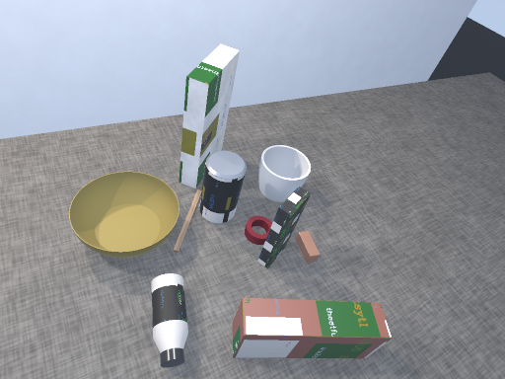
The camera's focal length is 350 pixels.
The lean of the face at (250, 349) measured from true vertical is 0°.
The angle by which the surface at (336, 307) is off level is 0°.
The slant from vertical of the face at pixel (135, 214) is 90°.
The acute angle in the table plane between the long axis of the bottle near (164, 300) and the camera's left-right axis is 77°.
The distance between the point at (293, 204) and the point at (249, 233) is 13.8cm.
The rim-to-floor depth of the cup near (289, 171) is 7.2cm.
